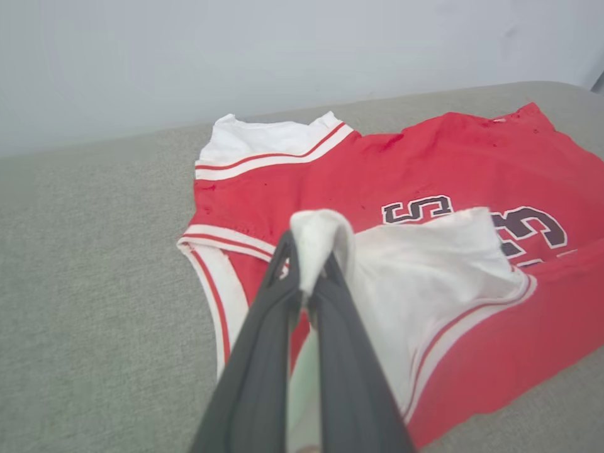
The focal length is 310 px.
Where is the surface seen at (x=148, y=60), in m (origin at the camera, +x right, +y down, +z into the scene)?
(-0.227, -0.246, 0.449)

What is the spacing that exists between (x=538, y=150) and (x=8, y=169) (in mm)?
570

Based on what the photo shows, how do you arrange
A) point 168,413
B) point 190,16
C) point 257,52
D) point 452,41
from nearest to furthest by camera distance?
1. point 168,413
2. point 190,16
3. point 257,52
4. point 452,41

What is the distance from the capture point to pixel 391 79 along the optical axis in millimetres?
612

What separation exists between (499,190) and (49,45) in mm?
578

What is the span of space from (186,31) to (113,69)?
12.0cm

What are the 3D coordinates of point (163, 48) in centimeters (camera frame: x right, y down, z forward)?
(-20.3, -26.3, 44.5)

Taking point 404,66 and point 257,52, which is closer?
point 257,52

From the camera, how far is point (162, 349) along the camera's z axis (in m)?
0.190

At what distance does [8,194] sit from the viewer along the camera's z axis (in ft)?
0.921

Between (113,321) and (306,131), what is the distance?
23.9 centimetres

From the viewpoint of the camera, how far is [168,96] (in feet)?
1.628

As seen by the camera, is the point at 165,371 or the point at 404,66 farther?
the point at 404,66

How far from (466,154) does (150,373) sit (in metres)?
0.336

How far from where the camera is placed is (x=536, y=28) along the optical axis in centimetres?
63.5

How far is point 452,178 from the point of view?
11.54 inches

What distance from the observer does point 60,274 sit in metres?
0.222

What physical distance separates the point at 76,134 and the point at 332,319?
0.584 meters

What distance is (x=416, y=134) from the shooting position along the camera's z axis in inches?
13.07

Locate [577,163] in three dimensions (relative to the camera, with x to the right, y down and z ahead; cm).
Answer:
(31.1, -7.1, 32.2)

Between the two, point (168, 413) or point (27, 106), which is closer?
point (168, 413)

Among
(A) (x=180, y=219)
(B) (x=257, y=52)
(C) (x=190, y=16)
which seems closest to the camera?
(A) (x=180, y=219)

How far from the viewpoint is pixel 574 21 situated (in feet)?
2.143
